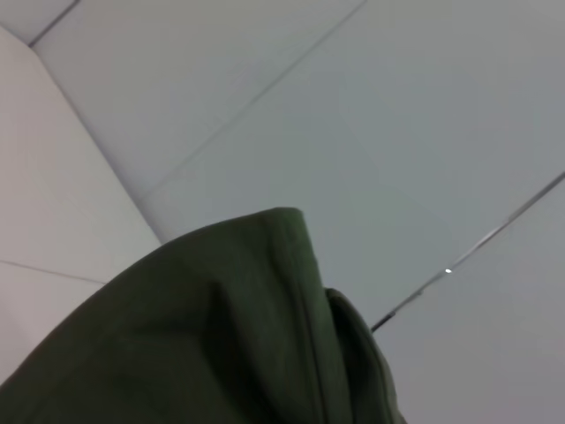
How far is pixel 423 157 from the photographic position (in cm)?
70.6

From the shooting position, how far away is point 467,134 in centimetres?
69.4

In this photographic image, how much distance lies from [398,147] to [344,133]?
0.254 ft

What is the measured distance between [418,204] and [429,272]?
88mm

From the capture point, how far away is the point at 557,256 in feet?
2.072

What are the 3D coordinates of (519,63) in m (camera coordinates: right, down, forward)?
(0.310, -0.195, 0.694)

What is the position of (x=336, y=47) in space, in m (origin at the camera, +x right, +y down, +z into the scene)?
(0.087, -0.243, 0.779)

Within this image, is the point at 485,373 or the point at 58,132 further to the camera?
the point at 58,132

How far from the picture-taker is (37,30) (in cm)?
96.3

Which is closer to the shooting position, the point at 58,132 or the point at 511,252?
the point at 511,252

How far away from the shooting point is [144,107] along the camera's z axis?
867 mm

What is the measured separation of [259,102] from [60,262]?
39.9cm

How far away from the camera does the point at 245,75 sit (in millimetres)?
816

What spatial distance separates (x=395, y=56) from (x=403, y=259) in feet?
0.925

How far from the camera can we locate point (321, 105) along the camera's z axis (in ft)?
2.517

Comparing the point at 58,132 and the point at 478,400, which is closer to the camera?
the point at 478,400

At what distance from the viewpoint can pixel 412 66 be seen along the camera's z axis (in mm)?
738

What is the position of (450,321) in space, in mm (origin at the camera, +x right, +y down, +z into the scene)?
(211, 128, 656)

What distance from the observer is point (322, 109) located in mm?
766

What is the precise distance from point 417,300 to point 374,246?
8.7 cm

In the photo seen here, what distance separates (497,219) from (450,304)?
118 mm
